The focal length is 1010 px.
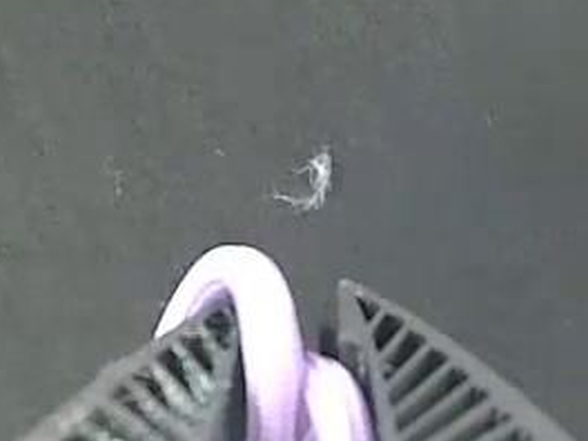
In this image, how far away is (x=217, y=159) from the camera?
0.287 m

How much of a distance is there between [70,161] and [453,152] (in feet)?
0.354

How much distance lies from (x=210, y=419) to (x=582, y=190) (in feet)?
0.652

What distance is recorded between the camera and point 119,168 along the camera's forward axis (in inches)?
11.31

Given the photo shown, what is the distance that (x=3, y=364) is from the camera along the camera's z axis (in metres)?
0.278

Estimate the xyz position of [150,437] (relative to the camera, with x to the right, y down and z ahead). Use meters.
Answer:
(-0.014, 0.022, 0.104)

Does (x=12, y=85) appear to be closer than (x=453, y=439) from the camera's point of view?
No

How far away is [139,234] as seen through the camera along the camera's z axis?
28.4 centimetres

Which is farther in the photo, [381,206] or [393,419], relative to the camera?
[381,206]

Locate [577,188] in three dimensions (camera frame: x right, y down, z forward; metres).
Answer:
(0.081, -0.009, 0.282)

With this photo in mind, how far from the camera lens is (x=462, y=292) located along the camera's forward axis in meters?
0.278

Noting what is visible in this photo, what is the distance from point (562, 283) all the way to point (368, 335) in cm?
16.6

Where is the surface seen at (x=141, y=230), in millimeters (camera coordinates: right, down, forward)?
(-42, 3, 284)

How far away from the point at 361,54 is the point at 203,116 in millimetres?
49

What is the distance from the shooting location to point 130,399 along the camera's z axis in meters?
0.110

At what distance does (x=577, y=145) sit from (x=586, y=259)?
3.3cm

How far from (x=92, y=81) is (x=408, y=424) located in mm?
206

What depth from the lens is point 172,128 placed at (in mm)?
289

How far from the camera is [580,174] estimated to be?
28.3 cm

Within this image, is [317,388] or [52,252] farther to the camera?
[52,252]

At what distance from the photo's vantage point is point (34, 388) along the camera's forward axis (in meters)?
0.277
